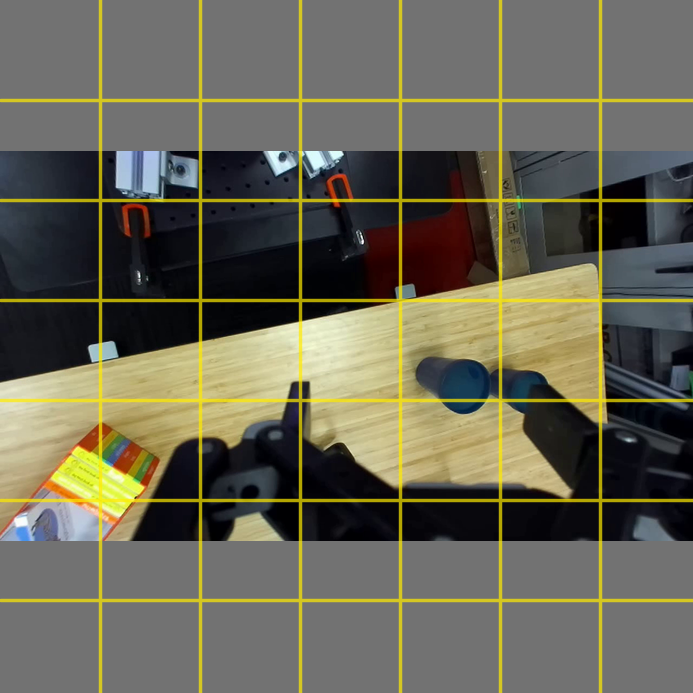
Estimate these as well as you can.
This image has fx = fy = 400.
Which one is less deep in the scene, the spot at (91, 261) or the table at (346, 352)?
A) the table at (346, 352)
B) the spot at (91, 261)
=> B) the spot at (91, 261)
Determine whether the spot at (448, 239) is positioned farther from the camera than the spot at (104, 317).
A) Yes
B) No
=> A) Yes
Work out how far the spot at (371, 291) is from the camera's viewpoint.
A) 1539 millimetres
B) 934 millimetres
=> A) 1539 millimetres
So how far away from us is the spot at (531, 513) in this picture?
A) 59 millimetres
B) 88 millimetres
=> B) 88 millimetres
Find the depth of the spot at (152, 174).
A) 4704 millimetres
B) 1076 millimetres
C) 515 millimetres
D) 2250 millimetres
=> C) 515 millimetres
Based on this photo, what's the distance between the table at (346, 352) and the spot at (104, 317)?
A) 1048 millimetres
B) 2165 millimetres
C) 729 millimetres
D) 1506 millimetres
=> A) 1048 millimetres
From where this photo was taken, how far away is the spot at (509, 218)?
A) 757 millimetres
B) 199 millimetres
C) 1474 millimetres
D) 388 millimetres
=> C) 1474 millimetres
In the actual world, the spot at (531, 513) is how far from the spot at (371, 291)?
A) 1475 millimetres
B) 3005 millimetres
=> A) 1475 millimetres
